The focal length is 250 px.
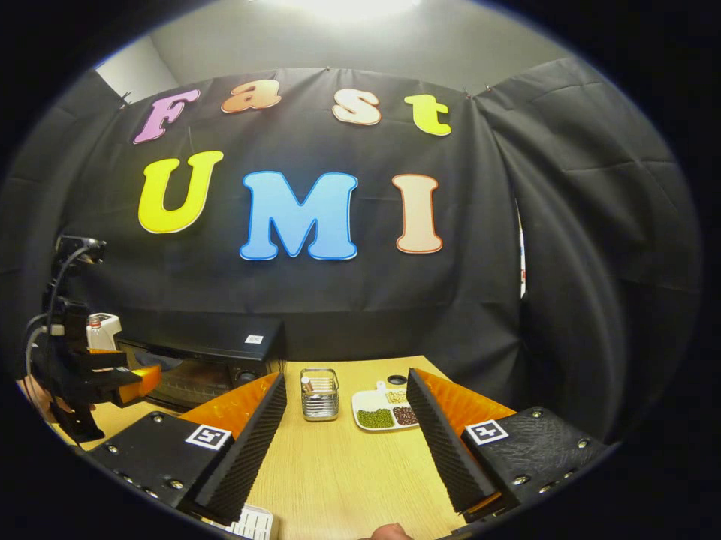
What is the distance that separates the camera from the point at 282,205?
654mm

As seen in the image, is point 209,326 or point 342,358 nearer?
point 209,326

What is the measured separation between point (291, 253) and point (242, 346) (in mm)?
361

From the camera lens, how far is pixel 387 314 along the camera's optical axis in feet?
2.35

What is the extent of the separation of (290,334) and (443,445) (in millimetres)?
639

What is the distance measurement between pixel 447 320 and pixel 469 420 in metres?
0.73

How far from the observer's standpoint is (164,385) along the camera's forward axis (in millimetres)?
300

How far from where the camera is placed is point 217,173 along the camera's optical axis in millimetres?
605

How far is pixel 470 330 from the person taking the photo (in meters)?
0.76

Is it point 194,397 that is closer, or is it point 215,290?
point 194,397

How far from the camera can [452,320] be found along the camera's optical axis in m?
0.76

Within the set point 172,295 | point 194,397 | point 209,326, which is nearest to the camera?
point 194,397

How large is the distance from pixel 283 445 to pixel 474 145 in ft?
4.14

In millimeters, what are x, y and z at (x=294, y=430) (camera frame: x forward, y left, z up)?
(332, 113, -331)

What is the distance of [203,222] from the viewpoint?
0.60m

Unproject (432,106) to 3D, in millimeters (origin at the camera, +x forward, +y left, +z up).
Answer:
(830, -353, 855)

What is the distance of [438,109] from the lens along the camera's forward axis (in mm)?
830

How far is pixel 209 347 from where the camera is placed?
0.33 metres

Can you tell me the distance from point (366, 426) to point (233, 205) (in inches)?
28.34

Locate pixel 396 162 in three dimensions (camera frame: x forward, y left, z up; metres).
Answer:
(0.751, -0.129, 0.421)

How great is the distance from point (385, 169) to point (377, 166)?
0.03 m

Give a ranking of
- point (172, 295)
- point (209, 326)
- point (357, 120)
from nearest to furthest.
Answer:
1. point (209, 326)
2. point (172, 295)
3. point (357, 120)
